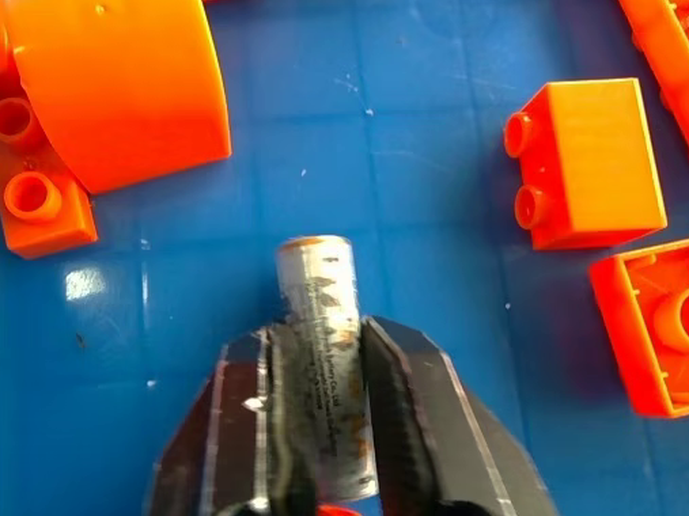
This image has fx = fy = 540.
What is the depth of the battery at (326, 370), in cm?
9.4
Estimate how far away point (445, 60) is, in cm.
12.2
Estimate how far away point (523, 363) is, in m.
0.11
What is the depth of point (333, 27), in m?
0.12
